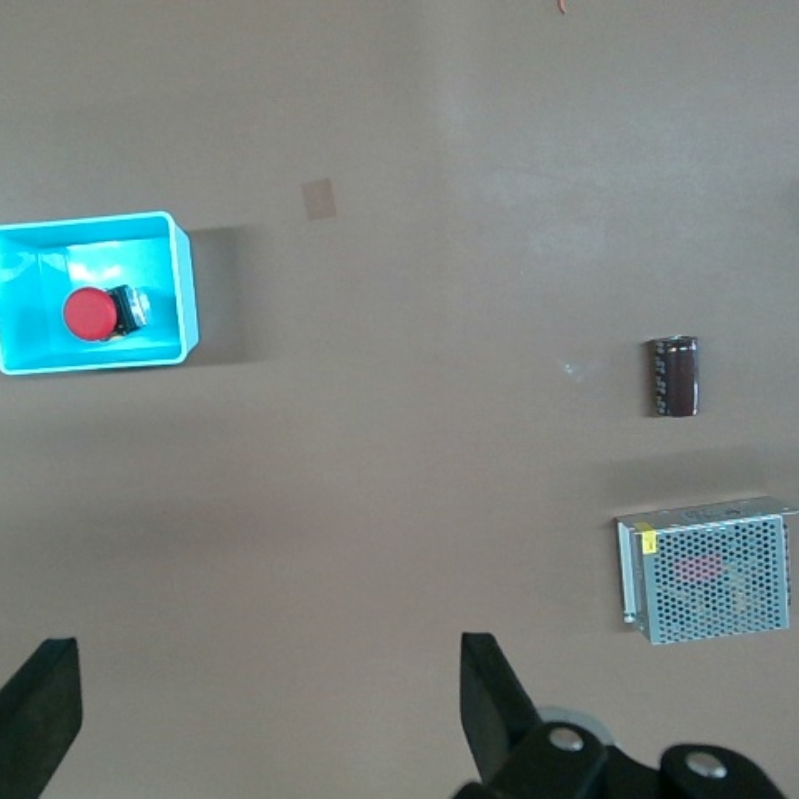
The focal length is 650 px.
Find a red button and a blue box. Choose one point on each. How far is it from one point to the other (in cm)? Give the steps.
Red button: pixel (89, 312), depth: about 46.2 cm
Blue box: pixel (37, 262), depth: about 53.2 cm
Offset in the image plane: about 8.5 cm
Depth offset = 53.2 - 46.2 = 7.0 cm
Straight-line distance = sqrt(offset in the image plane^2 + depth offset^2) = sqrt(8.5^2 + 7.0^2) = 11.0 cm
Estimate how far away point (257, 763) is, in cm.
60.5
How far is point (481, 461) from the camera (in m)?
0.54
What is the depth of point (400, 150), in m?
0.51
